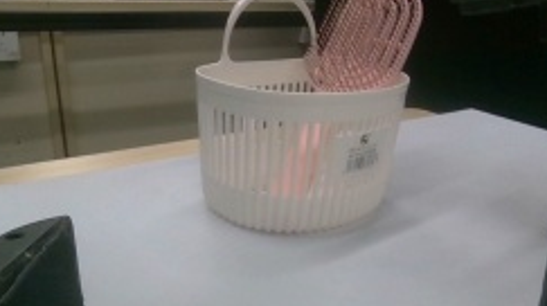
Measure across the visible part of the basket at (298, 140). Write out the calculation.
Real size ≈ 13.8 cm
Opposite edges: (199, 94), (395, 134)
Apparent size = √((395 - 199)² + (134 - 94)²) = 200 px
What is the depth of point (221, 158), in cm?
33.1
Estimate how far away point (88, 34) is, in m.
1.413
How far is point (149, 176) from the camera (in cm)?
41.7
